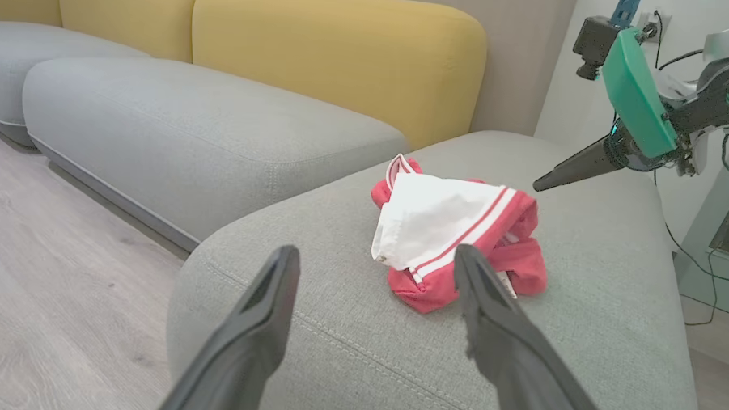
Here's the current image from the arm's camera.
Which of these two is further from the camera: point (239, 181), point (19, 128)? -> point (19, 128)
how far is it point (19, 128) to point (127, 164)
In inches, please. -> 29.4in
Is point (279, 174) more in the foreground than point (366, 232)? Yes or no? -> no
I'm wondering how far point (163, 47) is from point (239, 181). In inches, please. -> 51.0in
